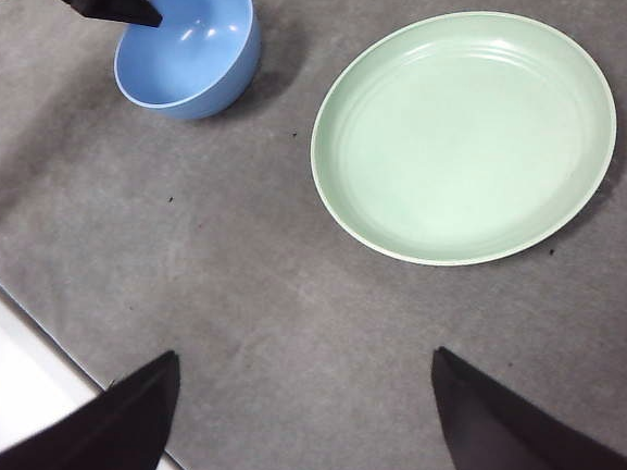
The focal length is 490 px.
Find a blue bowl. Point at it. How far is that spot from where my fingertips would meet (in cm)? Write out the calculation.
Where the fingertips would meet: at (309, 365), depth ≈ 12.3 cm
Blue bowl: at (184, 69), depth ≈ 46.9 cm
Forward = object depth - fingertip depth = 46.9 - 12.3 = 34.6 cm
Right of the fingertips ≈ -11.6 cm
Down from the fingertips ≈ -20.0 cm
Straight-line distance = √(forward² + right² + down²) = √(34.6² + (-11.6)² + (-20.0)²) = 41.6 cm
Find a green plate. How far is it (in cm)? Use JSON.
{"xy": [464, 137], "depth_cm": 36.0}
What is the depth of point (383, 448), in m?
0.304
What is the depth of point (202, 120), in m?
0.451
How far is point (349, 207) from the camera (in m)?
0.359
